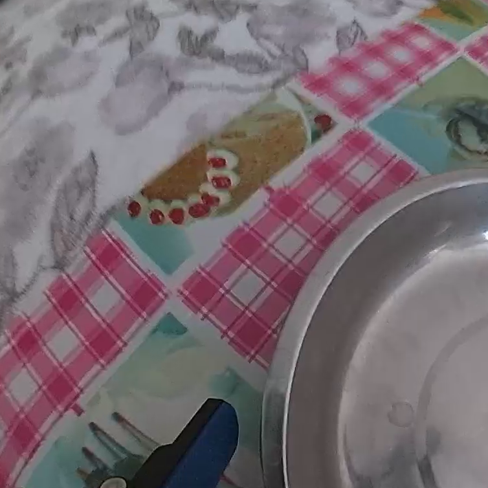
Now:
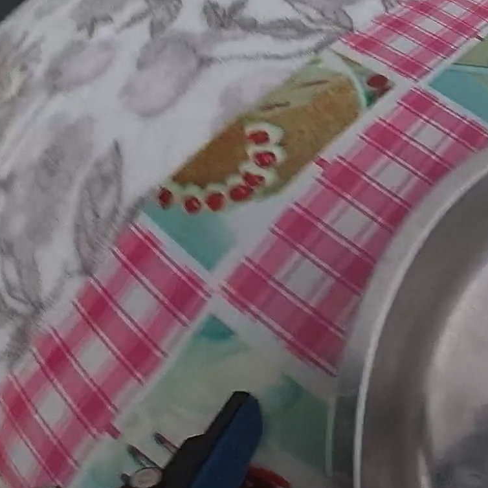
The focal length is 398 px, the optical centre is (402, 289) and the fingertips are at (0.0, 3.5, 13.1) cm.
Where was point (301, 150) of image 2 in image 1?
[253, 177]
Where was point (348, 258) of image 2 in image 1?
[285, 272]
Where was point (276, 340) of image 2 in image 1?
[221, 337]
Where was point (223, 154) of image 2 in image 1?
[186, 174]
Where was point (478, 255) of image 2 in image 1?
[394, 276]
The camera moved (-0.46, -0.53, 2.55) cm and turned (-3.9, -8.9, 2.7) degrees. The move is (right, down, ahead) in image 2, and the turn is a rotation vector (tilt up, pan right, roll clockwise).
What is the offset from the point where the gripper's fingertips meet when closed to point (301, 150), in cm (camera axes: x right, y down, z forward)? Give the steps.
Match in image 1: (253, 177)
Lens distortion: too large to triangulate
Estimated depth ≈ 14.6 cm
Right of the camera ≈ -4.0 cm
Down from the camera ≈ -5.4 cm
Offset = (right, down, depth) - fingertips = (-4.0, -5.4, 14.6) - (0.0, 3.5, 13.1) = (-4.0, -8.9, 1.5) cm
Between the fingers? no
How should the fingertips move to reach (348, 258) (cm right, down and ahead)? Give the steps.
Match in image 1: (285, 272)
Lens distortion: small
Without the rotation = (285, 272) rotated by (3.9, 8.9, -2.7) degrees = (348, 250)
Disparity in y = 250 - 258 = -8 px, too small to triangulate
Estimated depth ≈ 13.7 cm
Right of the camera = (x - centre x) · depth / focal length = (348 - 402) · 13.7 / 398 = -1.9 cm
Down from the camera = (y - centre y) · depth / focal length = (258 - 289) · 13.7 / 398 = -1.1 cm
Offset = (right, down, depth) - fingertips = (-1.9, -1.1, 13.7) - (0.0, 3.5, 13.1) = (-1.9, -4.6, 0.6) cm
Between the fingers? no
